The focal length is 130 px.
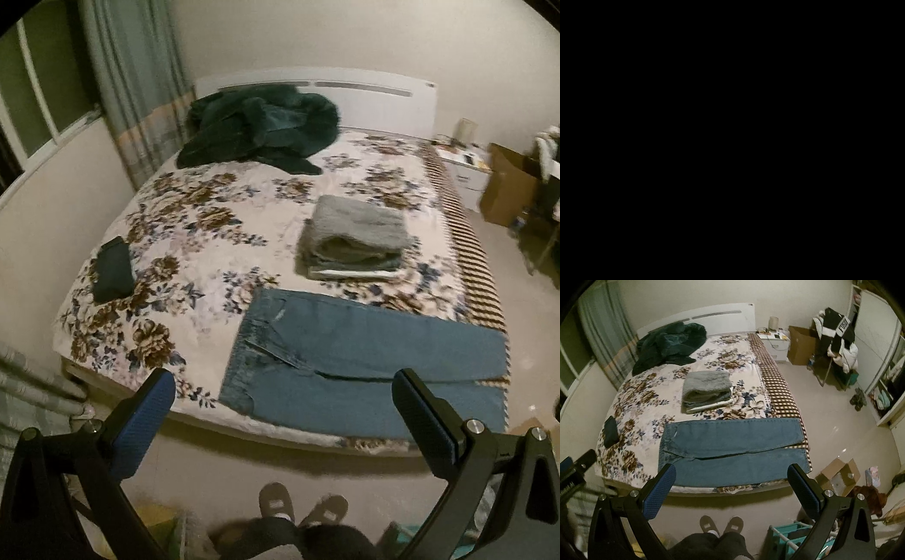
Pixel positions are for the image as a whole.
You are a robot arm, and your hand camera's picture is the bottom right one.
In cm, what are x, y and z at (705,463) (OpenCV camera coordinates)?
(-12.1, 18.1, 62.4)

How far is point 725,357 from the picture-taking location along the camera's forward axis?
107.4 centimetres

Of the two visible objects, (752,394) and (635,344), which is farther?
(635,344)

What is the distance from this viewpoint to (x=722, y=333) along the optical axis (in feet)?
4.794

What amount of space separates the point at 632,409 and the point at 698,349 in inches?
35.02

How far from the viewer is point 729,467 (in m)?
0.608

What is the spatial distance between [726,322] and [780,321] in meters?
0.779

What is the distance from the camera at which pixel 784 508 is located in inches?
31.71

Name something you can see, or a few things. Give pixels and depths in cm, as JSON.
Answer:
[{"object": "cardboard box", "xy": [838, 477], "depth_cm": 83.7}, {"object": "dark green blanket", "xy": [668, 344], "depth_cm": 101.6}]

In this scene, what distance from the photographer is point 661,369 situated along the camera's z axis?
1074 mm

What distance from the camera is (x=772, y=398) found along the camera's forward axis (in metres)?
0.763

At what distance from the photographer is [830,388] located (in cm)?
142.8

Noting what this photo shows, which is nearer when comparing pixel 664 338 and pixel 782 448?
pixel 782 448

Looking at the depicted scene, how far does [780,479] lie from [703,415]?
0.534m

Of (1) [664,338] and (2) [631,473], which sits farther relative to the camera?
(1) [664,338]

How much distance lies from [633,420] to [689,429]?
511mm

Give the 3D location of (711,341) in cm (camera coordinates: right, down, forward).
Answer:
(-21.7, -97.7, 130.8)

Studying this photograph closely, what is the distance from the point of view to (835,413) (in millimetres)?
1218
